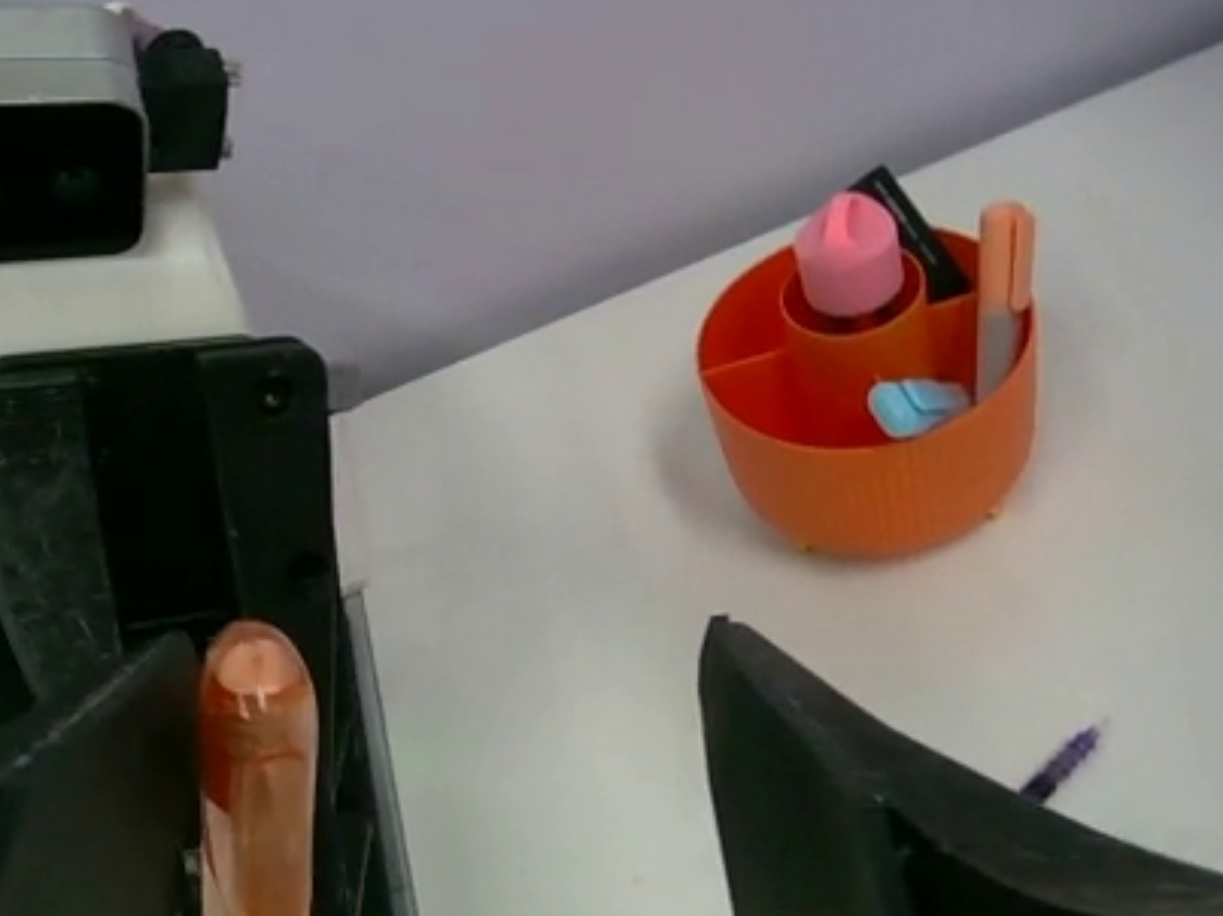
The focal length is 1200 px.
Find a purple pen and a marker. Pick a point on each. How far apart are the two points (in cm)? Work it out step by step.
Purple pen: pixel (1069, 759), depth: about 47.2 cm
Marker: pixel (1009, 232), depth: about 49.9 cm
Gap in the image plane: about 21.5 cm
Depth gap = 49.9 - 47.2 = 2.7 cm
Total distance = sqrt(gap in the image plane^2 + depth gap^2) = sqrt(21.5^2 + 2.7^2) = 21.7 cm
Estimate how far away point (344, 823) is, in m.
0.236
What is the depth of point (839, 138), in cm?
75.0
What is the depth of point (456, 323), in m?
0.794
